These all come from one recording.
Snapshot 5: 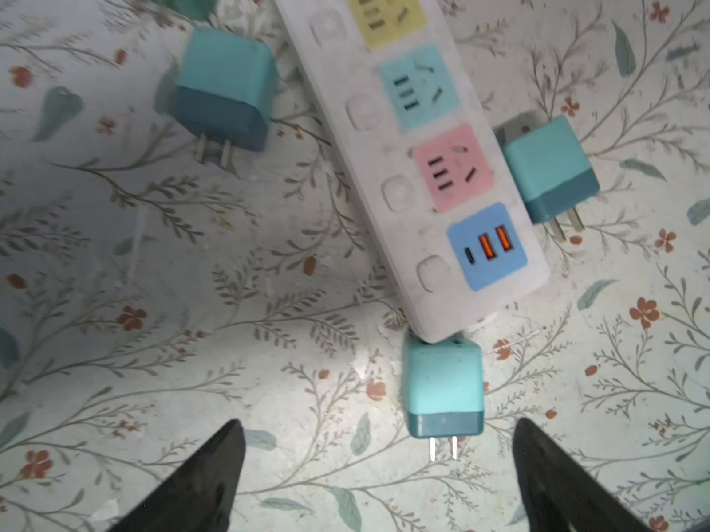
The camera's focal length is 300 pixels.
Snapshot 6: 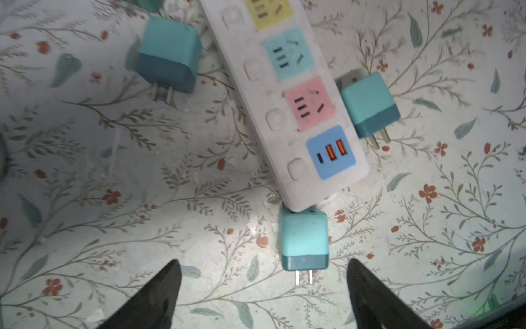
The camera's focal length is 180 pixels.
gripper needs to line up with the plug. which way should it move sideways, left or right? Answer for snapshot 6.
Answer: Right
